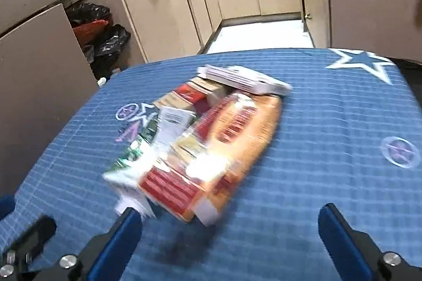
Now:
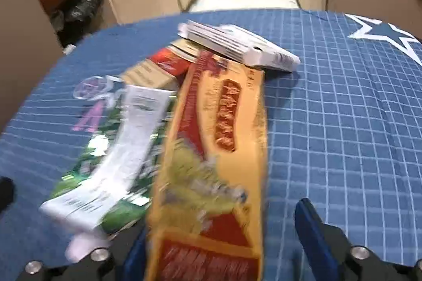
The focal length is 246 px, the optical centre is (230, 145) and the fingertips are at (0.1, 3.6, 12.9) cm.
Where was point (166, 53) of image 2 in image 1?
[187, 87]
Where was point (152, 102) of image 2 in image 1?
[178, 118]
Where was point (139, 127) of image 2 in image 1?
[169, 133]
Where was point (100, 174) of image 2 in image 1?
[141, 162]
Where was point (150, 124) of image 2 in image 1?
[176, 132]
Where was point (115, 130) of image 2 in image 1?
[152, 135]
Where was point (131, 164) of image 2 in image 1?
[162, 156]
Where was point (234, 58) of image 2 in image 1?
[244, 89]
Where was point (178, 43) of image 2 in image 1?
[196, 80]
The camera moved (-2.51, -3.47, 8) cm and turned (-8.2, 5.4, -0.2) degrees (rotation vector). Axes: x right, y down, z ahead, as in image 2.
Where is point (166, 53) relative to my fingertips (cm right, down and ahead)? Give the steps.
Same point in image 1: (187, 87)
Lens distortion: too large to triangulate
Depth by eye ≈ 22.5 cm
Right of the camera ≈ -6.4 cm
Down from the camera ≈ -9.1 cm
Offset = (right, down, depth) - fingertips = (-6.4, -9.1, 22.5) - (0.1, 3.6, 12.9) = (-6.5, -12.7, 9.6) cm
Between the fingers? no
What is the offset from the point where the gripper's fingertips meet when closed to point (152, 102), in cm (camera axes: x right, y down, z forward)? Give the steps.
Same point in image 1: (178, 118)
Lens distortion: small
Corrected for the turn = (178, 118) rotated by (8.2, -5.4, 0.2) degrees = (152, 80)
Disparity in y = 80 - 102 = -22 px
Pixels from centre = 80 - 145 = -65 px
Depth = (focal length * move down - pixels from centre * move ahead) / disparity = (246 * (-3.47) - (-65) * 8) / (-22) = (-853.62 - (-520)) / (-22) = -333.62 / (-22) = 15.2 cm
Right of the camera ≈ -5.1 cm
Down from the camera ≈ -2.8 cm
Offset = (right, down, depth) - fingertips = (-5.1, -2.8, 15.2) - (0.1, 3.6, 12.9) = (-5.2, -6.4, 2.3) cm
Between the fingers? no
